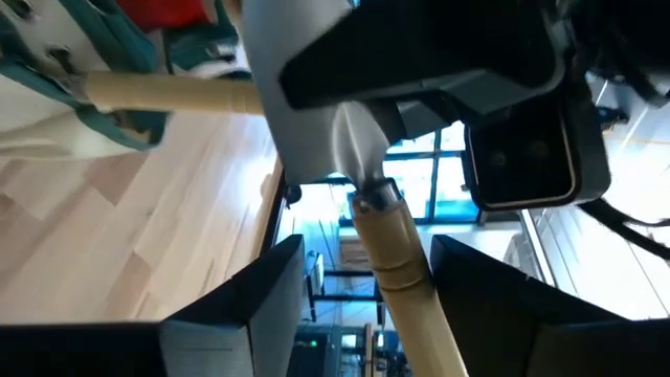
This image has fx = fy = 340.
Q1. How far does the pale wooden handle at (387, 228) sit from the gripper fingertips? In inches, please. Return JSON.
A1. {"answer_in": 0.6}

